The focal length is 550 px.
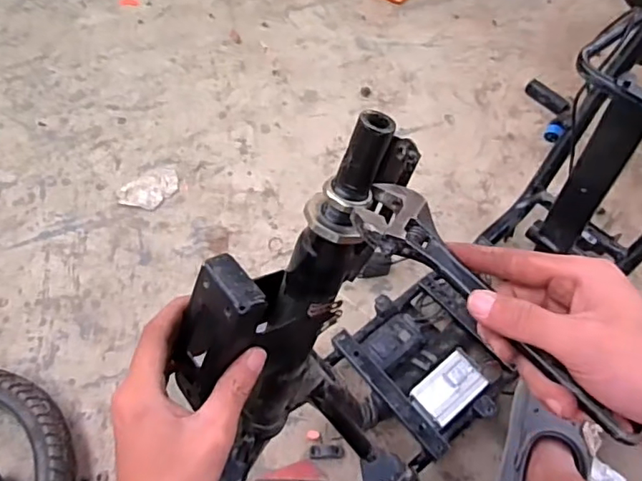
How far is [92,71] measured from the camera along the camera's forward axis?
49.93 inches

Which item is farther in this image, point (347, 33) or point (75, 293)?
point (347, 33)

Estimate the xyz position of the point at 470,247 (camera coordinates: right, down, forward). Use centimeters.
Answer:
(9.0, 0.4, 33.0)

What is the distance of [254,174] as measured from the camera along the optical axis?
112.2cm

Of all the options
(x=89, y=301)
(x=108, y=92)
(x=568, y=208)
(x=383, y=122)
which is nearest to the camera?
(x=383, y=122)

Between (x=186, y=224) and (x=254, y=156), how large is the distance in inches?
8.34

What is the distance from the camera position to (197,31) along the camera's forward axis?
1353mm

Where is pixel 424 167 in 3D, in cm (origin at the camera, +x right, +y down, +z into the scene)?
(21.9, -15.6, 115.4)

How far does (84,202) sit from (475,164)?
0.797 m

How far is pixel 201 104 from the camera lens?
1218 millimetres

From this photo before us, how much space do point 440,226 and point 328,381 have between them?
60.0cm

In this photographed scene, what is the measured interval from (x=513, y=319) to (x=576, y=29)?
54.85 inches

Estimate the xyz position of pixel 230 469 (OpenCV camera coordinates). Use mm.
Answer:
(-81, 205, 497)

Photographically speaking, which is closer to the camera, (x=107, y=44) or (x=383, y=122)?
(x=383, y=122)

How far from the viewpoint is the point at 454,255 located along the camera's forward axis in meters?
0.333

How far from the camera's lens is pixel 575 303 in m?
0.291

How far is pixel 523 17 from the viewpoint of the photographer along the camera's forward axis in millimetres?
1415

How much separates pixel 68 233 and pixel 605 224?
40.83 inches

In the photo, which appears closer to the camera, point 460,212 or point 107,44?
point 460,212

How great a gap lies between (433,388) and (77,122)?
0.919 metres

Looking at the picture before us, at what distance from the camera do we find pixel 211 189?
43.21 inches

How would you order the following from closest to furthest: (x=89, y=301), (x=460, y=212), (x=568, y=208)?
(x=568, y=208) < (x=89, y=301) < (x=460, y=212)

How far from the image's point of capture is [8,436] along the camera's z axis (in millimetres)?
835
